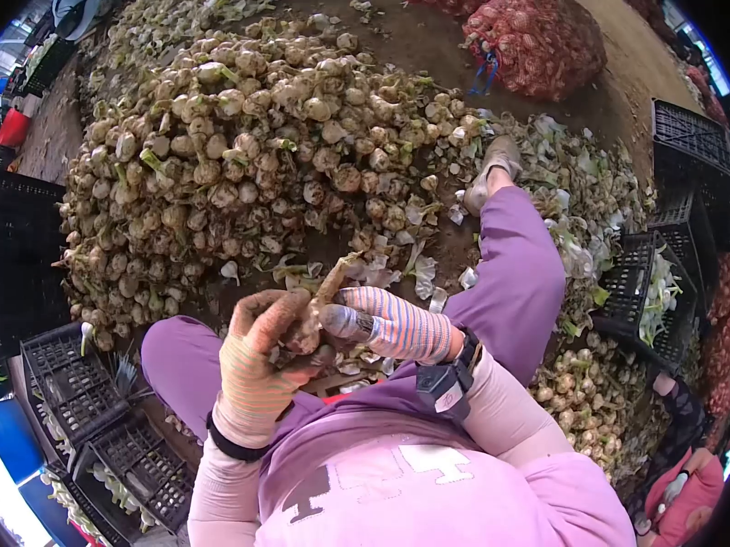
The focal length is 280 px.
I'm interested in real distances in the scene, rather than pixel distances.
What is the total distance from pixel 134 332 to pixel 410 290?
0.70 metres

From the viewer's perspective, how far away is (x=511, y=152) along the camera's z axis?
22.69 inches

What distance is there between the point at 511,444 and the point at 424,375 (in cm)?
15.1

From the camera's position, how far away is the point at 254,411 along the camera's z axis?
0.673ft

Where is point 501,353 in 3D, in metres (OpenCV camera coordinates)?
(0.156, 0.089, 0.283)

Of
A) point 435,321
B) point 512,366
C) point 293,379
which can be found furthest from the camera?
point 512,366

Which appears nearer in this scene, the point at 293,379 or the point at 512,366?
the point at 293,379

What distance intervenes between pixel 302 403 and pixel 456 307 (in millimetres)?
272

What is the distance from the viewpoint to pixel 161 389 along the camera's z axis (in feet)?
1.06

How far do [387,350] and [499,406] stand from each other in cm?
14.4

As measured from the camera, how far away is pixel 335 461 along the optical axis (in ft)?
0.78

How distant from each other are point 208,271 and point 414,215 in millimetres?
502

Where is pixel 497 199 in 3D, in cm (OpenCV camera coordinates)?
(24.8, -13.8, 47.0)

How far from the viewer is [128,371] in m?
0.50

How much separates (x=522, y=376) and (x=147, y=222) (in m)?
0.65

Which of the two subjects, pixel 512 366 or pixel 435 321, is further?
pixel 512 366

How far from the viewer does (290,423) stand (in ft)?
1.18

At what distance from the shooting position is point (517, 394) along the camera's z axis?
0.821 ft

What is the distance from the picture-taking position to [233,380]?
0.19m

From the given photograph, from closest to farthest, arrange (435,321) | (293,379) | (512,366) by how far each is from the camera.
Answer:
(293,379)
(435,321)
(512,366)

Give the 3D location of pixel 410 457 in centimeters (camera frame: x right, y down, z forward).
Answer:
(4.6, 17.6, 22.5)

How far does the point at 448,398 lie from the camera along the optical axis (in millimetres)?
219
